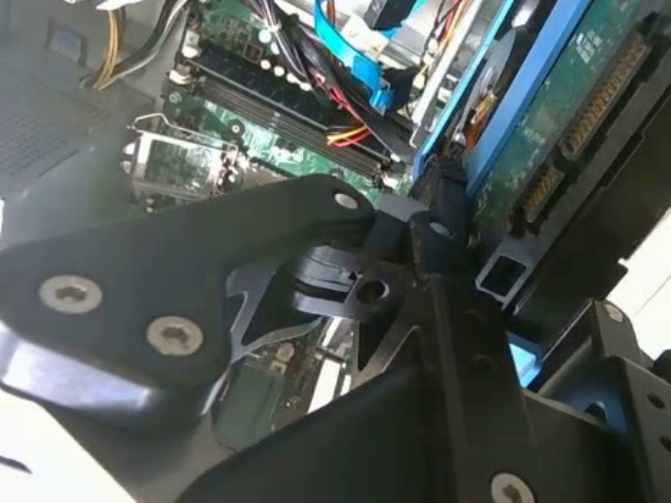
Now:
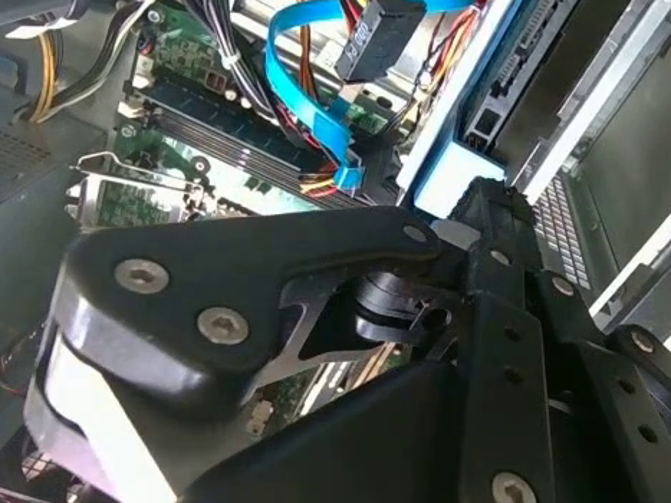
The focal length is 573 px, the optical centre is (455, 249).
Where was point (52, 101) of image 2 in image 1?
[113, 70]
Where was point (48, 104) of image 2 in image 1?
[110, 72]
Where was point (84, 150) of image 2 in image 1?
[138, 112]
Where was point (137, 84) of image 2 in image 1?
[187, 54]
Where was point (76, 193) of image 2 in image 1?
[131, 150]
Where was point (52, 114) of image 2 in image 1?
[111, 82]
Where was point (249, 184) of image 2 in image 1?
[278, 144]
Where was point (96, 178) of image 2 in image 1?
[148, 137]
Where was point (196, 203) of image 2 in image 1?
[231, 161]
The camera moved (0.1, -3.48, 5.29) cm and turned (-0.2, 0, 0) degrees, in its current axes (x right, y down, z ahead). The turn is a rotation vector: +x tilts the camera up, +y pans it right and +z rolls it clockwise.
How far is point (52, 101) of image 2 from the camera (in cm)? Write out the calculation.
Match in image 1: (113, 70)
Lens distortion: too large to triangulate
Depth by eye ≈ 31.0 cm
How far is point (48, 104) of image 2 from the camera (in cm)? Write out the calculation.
Match in image 1: (110, 72)
Lens distortion: too large to triangulate
Depth by eye ≈ 30.5 cm
